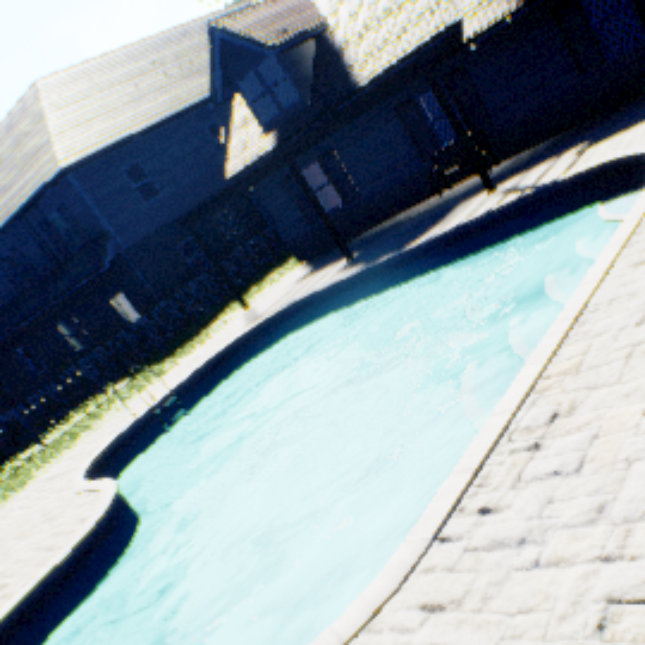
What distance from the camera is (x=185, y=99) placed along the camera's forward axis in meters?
36.0

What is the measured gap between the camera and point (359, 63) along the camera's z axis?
21884mm

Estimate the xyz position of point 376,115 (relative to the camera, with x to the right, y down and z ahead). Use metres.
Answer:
(1.60, -5.53, 21.93)

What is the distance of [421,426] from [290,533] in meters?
3.25

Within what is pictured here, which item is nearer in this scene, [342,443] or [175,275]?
[342,443]

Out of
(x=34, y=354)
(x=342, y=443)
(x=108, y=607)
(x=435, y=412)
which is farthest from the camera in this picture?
(x=34, y=354)

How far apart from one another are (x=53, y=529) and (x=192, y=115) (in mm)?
25364

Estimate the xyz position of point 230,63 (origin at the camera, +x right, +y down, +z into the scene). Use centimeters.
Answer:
(-249, -738, 2422)

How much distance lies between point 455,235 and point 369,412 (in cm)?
437

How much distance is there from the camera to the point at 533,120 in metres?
19.3

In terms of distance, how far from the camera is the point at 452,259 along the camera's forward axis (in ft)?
54.4

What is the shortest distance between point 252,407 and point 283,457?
2532 millimetres

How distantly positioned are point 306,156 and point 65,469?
1156cm

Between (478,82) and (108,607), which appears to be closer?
(108,607)

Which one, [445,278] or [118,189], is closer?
[445,278]

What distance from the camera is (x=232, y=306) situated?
26.4 metres

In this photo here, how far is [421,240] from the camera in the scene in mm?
17093

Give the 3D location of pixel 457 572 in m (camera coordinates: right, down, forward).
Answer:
(0.93, 1.73, 5.04)

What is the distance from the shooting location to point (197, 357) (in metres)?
21.6

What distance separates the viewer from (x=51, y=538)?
12950 mm

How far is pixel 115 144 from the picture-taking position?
3226cm

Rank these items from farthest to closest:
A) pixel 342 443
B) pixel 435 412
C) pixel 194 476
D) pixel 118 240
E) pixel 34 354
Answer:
pixel 34 354
pixel 118 240
pixel 194 476
pixel 342 443
pixel 435 412

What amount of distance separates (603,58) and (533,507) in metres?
15.2
